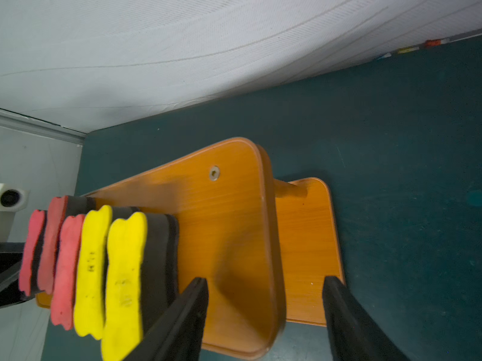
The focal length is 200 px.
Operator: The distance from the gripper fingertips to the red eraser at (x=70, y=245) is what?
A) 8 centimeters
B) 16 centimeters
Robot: B) 16 centimeters
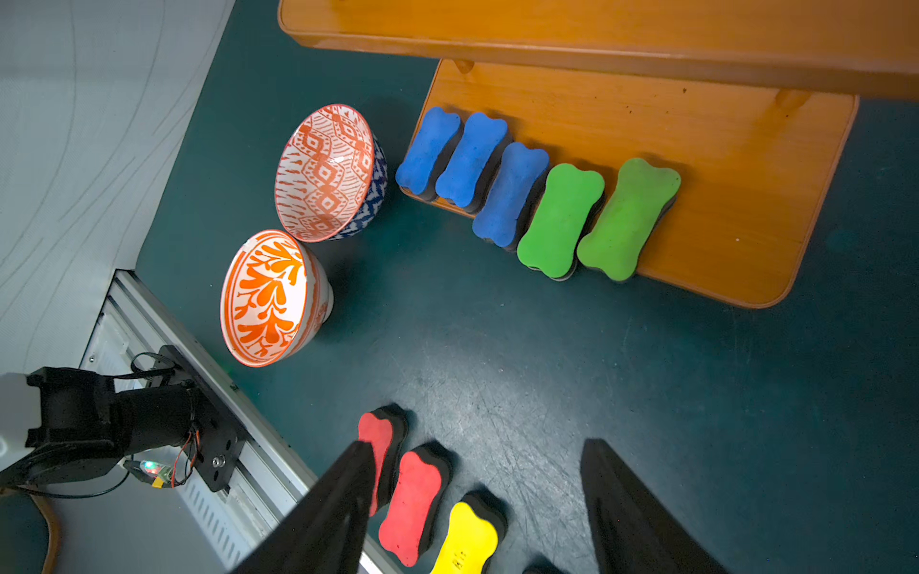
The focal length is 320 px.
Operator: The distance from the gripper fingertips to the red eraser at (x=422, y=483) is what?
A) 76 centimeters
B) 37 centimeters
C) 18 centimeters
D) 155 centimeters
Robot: C) 18 centimeters
